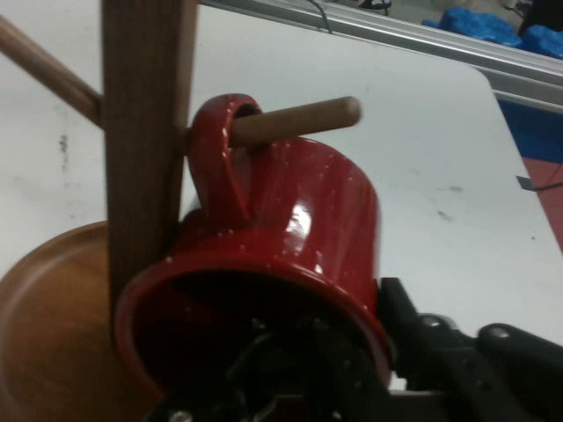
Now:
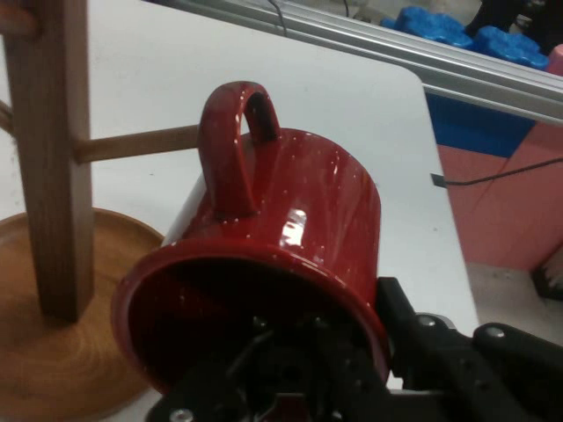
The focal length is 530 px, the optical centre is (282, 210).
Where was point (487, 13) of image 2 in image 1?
[534, 13]
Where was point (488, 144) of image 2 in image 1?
[540, 149]
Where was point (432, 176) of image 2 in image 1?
[518, 179]
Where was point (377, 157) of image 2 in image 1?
[454, 159]
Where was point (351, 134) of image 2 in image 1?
[422, 134]
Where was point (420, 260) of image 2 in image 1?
[522, 274]
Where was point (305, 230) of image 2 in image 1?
moved
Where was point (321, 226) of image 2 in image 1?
moved
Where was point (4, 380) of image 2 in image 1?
out of view
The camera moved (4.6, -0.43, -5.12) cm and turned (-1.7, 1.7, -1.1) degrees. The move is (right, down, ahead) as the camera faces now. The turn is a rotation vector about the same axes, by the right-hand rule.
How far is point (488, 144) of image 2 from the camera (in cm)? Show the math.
In image 1: (540, 149)
Lens distortion: small
Corrected for the turn = (540, 149) rotated by (1.7, -1.7, 1.1) degrees = (523, 139)
Disparity in x = 523 - 488 = 35 px
Pixels from centre = 523 - 282 = 241 px
Depth = (focal length * move right - pixels from centre * move ahead) / disparity = (530 * 4.6 - 241 * (-5.12)) / 35 = (2438 - (-1233.92)) / 35 = 3671.92 / 35 = 104.9 cm
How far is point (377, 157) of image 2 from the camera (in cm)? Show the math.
In image 1: (454, 159)
Lens distortion: small
Corrected for the turn = (454, 159) rotated by (1.7, -1.7, 1.1) degrees = (438, 147)
Disparity in x = 438 - 377 = 61 px
Pixels from centre = 438 - 282 = 156 px
Depth = (focal length * move right - pixels from centre * move ahead) / disparity = (530 * 4.6 - 156 * (-5.12)) / 61 = (2438 - (-798.72)) / 61 = 3236.72 / 61 = 53.1 cm
